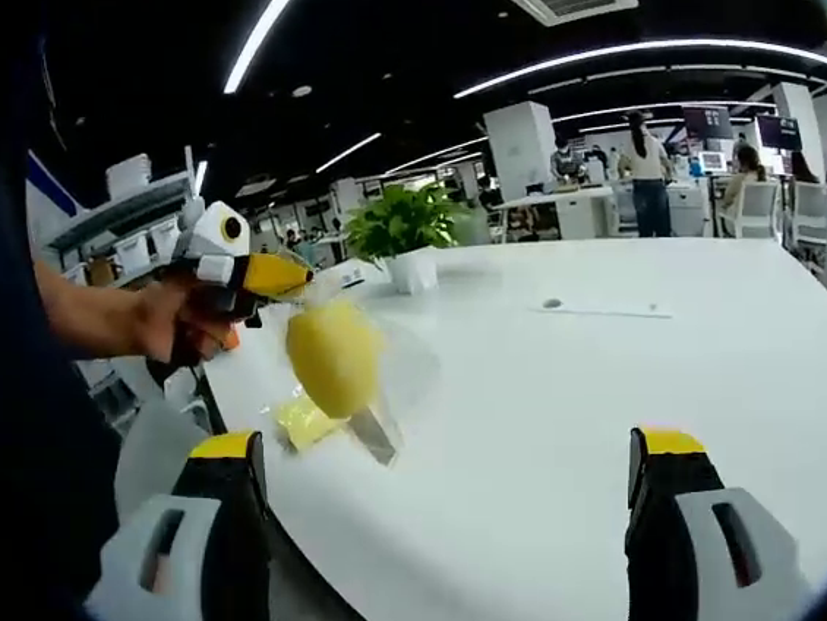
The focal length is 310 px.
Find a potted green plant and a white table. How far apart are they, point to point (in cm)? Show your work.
Potted green plant: pixel (401, 224), depth ≈ 80.0 cm
White table: pixel (592, 393), depth ≈ 34.5 cm
Difference across the image ≈ 43.7 cm
Depth difference = 80.0 − 34.5 = 45.5 cm
Distance = √(difference across the image² + depth difference²) = √(43.7² + 45.5²) = 63.1 cm
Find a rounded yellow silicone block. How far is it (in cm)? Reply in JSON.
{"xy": [335, 356], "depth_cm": 15.8}
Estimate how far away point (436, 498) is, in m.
0.259
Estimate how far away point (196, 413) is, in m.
0.863
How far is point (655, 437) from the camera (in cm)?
8.1
